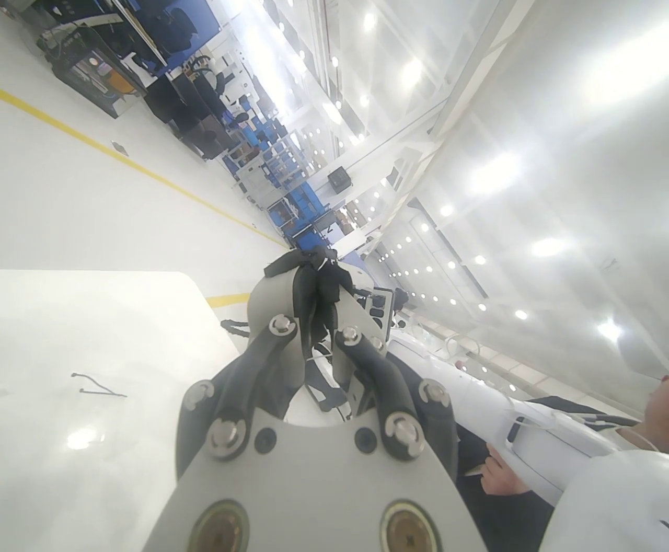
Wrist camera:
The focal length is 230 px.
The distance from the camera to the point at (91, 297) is 44.4 cm.
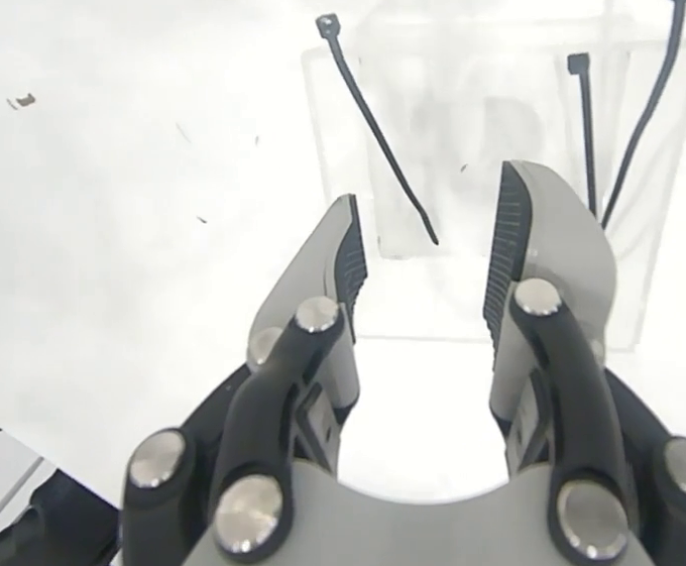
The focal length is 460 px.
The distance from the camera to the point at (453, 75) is 13.4 cm.
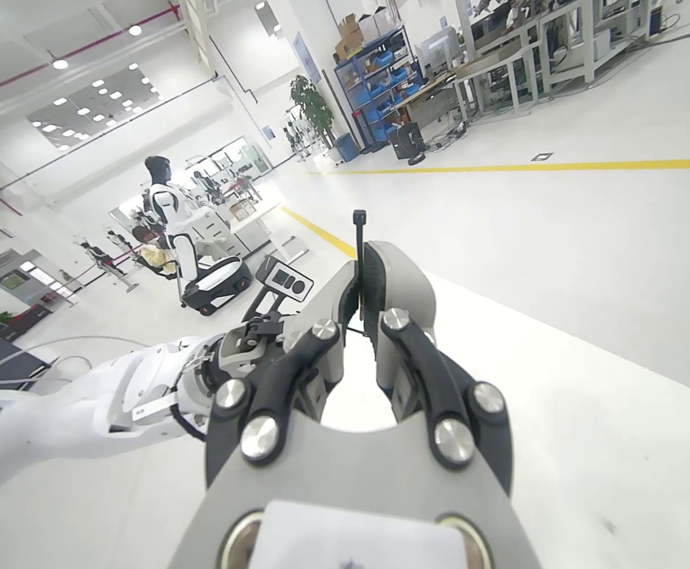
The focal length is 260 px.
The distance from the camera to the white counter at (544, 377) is 36.7 cm.
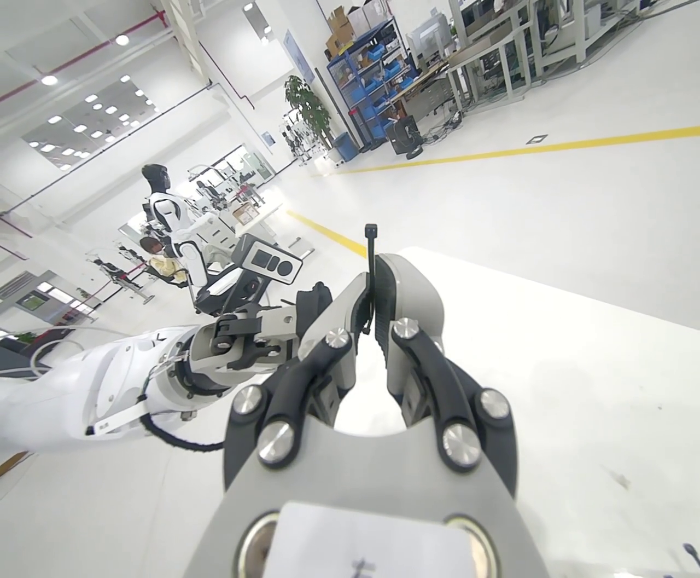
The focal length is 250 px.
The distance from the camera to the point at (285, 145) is 643.1 cm.
